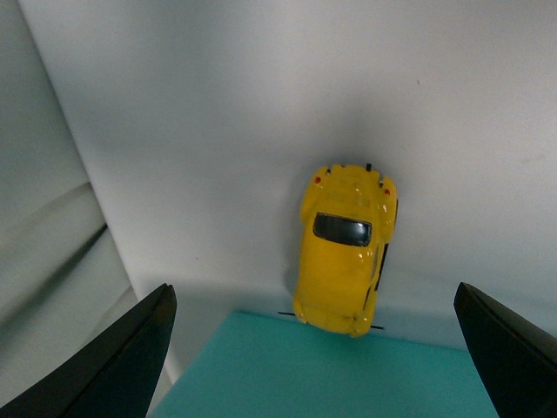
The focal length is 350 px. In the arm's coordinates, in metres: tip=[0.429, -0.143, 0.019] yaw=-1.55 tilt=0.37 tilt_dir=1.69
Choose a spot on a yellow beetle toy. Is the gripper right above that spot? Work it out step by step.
Yellow beetle toy: pixel (347, 248)
Where the gripper would land: (351, 190)
Error right in the picture ≈ 0.005 m
Error up in the picture ≈ -0.021 m
Picture right, in the arm's axes = (cos(yaw), sin(yaw)) = (cos(-1.55), sin(-1.55)) = (0.021, -1.000)
Picture up, in the arm's axes = (-sin(yaw), cos(yaw)) = (1.000, 0.021)
Move = error right × picture right + error up × picture up = 0.005 × (0.021, -1.000) + (-0.021) × (1.000, 0.021) = (-0.021, -0.005) m
Target = tip + move = (0.429, -0.143) + (-0.021, -0.005) = (0.408, -0.148) m
Distance to move = √((-0.021)² + (-0.005)²) = 0.022 m
Lined up (within 0.02 m)? 0.022 ≥ 0.02, so no
